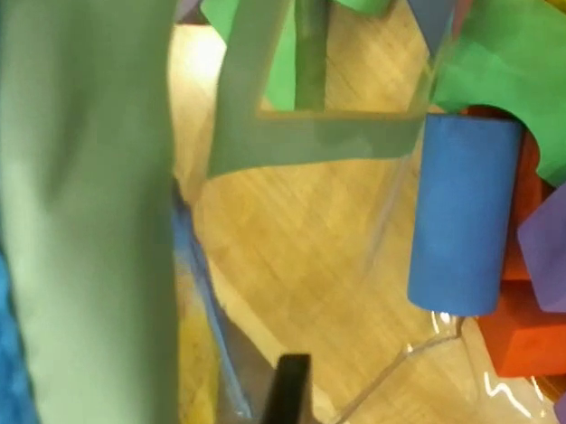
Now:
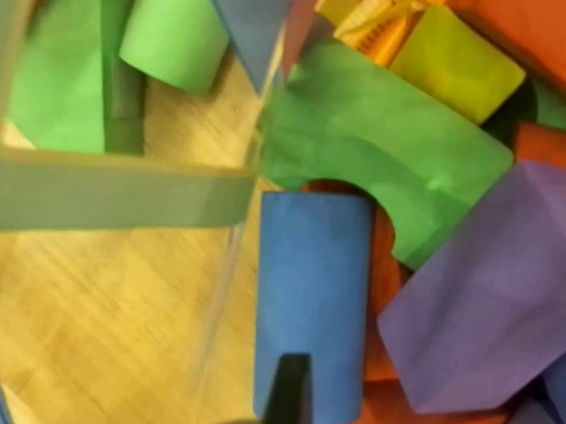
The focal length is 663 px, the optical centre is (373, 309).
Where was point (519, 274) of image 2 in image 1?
out of view
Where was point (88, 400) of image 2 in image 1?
[271, 275]
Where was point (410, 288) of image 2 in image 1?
[548, 204]
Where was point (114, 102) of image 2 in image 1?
[304, 26]
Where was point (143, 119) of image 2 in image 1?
[326, 37]
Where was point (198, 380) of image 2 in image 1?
[360, 265]
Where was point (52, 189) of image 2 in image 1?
[287, 137]
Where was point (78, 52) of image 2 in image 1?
out of view
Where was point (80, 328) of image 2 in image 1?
[267, 215]
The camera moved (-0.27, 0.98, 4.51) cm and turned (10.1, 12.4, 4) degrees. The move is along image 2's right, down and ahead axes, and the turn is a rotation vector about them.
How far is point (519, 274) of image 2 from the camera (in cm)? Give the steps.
In image 1: out of view, so can't triangulate
Depth by eye ≈ 17.5 cm
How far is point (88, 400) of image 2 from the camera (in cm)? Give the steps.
In image 1: (271, 275)
Lens distortion: small
Corrected for the turn = (271, 275) rotated by (-10.1, -12.4, -4) degrees = (117, 407)
Shift in x = 117 - 88 = 29 px
Pixels from centre = 117 - 373 = -256 px
Depth = (focal length * move right - pixels from centre * move ahead) / shift = (663 * (-0.27) - (-256) * 4.51) / 29 = (-179.01 - (-1154.56)) / 29 = 975.55 / 29 = 33.6 cm
